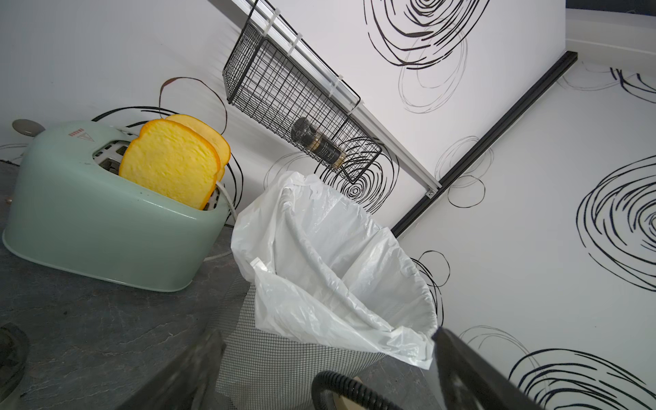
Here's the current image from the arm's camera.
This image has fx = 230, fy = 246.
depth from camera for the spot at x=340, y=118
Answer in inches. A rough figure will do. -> Approx. 21 in.
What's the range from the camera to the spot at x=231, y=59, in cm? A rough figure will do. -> Approx. 39 cm.
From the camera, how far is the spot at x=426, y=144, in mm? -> Approx. 731 mm.
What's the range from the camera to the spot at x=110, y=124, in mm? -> Approx. 419 mm.
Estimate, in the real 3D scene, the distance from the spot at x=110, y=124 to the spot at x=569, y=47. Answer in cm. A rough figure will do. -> Approx. 121 cm.
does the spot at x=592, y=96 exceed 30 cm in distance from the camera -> Yes.
